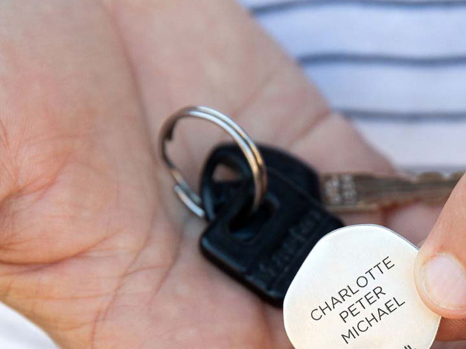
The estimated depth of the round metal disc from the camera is 16.9 cm.
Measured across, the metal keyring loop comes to 2.0 cm.
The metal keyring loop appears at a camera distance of 18.6 cm.
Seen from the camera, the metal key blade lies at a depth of 19.6 cm.
